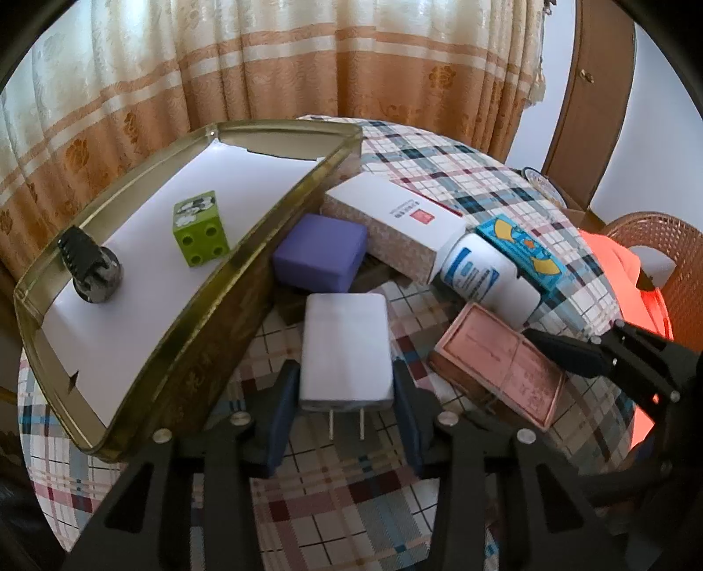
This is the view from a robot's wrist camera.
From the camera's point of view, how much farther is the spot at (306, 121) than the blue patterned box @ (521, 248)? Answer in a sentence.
Behind the blue patterned box @ (521, 248), at a greater camera distance, sits the spot at (306, 121), by 8.0 centimeters.

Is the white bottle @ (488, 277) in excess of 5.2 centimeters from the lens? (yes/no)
yes

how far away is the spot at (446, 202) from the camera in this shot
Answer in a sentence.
The camera is separated from the spot at (446, 202) by 21.6 centimeters.

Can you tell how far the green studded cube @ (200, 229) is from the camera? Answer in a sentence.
From where the picture was taken, the green studded cube @ (200, 229) is about 14.2 centimeters away.

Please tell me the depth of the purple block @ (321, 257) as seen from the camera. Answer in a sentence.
The purple block @ (321, 257) appears at a camera distance of 12.5 centimeters.

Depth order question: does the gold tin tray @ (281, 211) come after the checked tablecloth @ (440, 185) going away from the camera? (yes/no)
no

